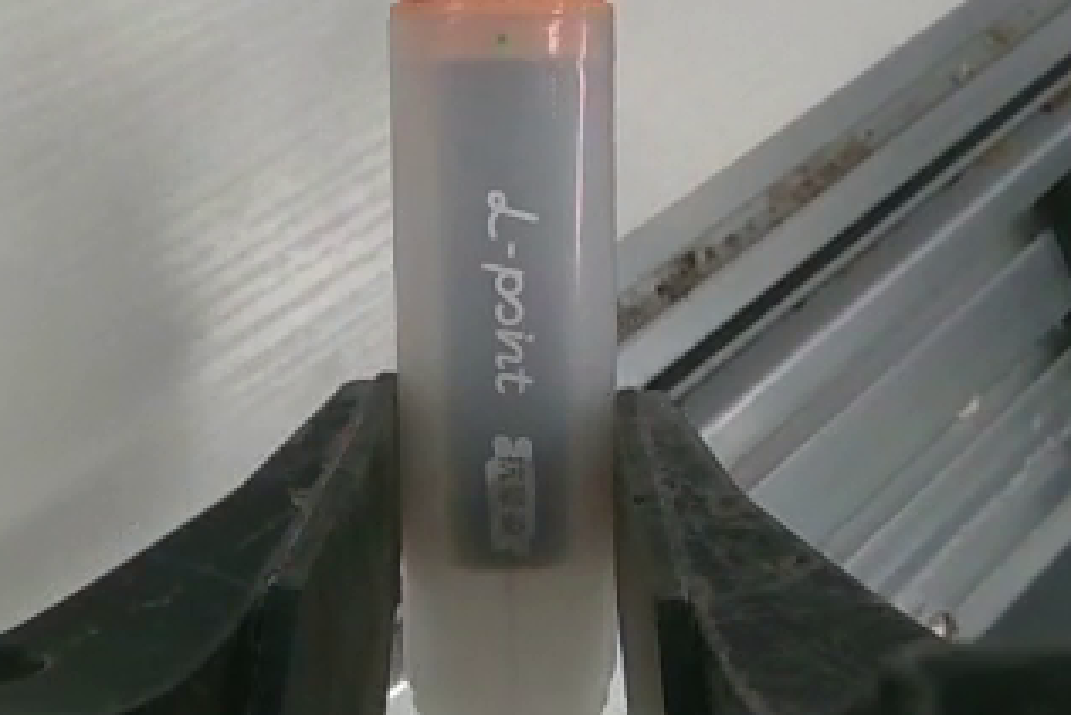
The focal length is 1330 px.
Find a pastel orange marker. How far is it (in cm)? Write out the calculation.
Location: (503, 22)
Edges: (396, 246), (613, 244)
Apparent size = √((613 − 396)² + (246 − 244)²) = 217 px
Real size ≈ 2.2 cm
Distance = focal length × real size ÷ apparent size = 1330 × 2.2 ÷ 217 = 13.5 cm
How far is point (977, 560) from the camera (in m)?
0.30
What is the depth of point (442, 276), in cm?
13.3
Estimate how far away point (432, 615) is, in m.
0.14
